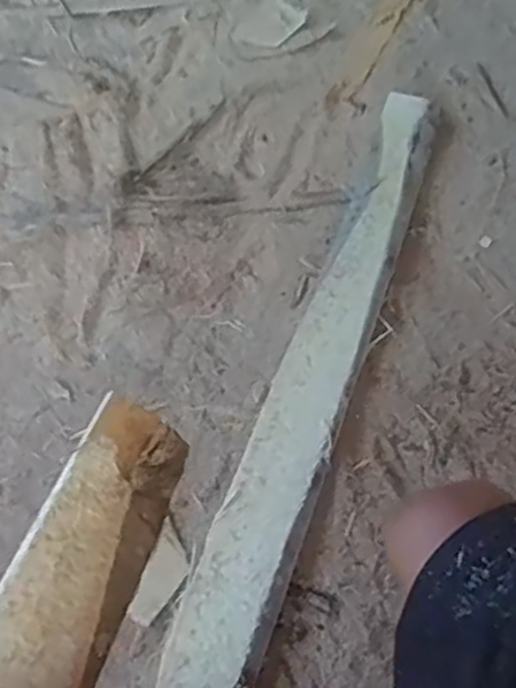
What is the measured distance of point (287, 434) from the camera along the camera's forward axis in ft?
2.824

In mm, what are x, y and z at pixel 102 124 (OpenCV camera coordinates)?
(-249, -353, 1247)

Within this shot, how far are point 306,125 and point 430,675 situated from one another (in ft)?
3.163

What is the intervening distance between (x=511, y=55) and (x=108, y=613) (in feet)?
4.114

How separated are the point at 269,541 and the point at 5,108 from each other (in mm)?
878

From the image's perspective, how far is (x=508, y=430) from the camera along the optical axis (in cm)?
89.2

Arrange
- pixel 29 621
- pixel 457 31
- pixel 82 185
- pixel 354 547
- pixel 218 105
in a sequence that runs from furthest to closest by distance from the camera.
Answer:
1. pixel 457 31
2. pixel 218 105
3. pixel 82 185
4. pixel 354 547
5. pixel 29 621

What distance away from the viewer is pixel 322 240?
42.54 inches

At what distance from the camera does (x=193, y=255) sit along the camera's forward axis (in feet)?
3.510

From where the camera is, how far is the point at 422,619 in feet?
1.641

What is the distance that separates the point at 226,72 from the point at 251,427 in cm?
72.3

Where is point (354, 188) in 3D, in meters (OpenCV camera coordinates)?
(0.146, -0.232, 1.134)

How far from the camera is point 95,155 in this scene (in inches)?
47.36

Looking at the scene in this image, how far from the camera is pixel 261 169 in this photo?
1178 mm

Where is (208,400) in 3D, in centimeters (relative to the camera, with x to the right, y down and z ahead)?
(-6.0, 6.9, 92.0)

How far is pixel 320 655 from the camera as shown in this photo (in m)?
0.735

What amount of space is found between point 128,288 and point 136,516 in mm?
510

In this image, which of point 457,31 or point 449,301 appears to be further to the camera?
point 457,31

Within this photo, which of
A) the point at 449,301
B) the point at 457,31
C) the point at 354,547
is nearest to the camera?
the point at 354,547

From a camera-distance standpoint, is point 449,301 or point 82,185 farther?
point 82,185

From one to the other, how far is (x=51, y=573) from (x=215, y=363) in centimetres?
46.7

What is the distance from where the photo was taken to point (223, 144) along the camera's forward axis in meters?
1.215

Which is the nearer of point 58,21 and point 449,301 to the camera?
point 449,301
